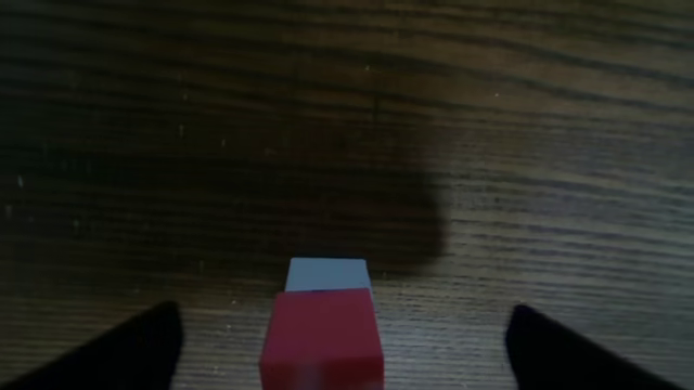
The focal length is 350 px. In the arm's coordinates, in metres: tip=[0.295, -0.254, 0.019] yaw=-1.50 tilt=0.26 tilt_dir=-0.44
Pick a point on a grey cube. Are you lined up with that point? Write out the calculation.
Grey cube: pixel (328, 274)
Going straight down, the gripper lands at: (340, 325)
Gap right in the image: about -0.003 m
Gap up in the image: about 0.006 m
Image right, in the arm's axes = (cos(yaw), sin(yaw)) = (cos(-1.50), sin(-1.50)) = (0.071, -0.997)
Image up, in the arm's axes = (-sin(yaw), cos(yaw)) = (0.997, 0.071)
Move = gap right * image right + gap up * image up = -0.003 * (0.071, -0.997) + 0.006 * (0.997, 0.071) = (0.006, 0.003) m
Target = tip + move = (0.295, -0.254) + (0.006, 0.003) = (0.301, -0.251) m
Length of the move = sqrt(0.006^2 + 0.003^2) = 0.007 m
Lined up (within 0.02 m)? 0.007 < 0.02, so yes
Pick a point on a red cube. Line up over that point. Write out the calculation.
Red cube: pixel (321, 345)
Going straight down, the gripper lands at: (340, 325)
Gap right in the image: about -0.004 m
Gap up in the image: about 0.007 m, ignoring height (the point only appears below the landing spot because of the viewpoint)
Image right, in the arm's axes = (cos(yaw), sin(yaw)) = (cos(-1.50), sin(-1.50)) = (0.071, -0.997)
Image up, in the arm's axes = (-sin(yaw), cos(yaw)) = (0.997, 0.071)
Move = gap right * image right + gap up * image up = -0.004 * (0.071, -0.997) + 0.007 * (0.997, 0.071) = (0.007, 0.004) m
Target = tip + move = (0.295, -0.254) + (0.007, 0.004) = (0.302, -0.250) m
Length of the move = sqrt(0.007^2 + 0.004^2) = 0.008 m
Already lined up (within 0.02 m)? 0.008 < 0.02, so yes
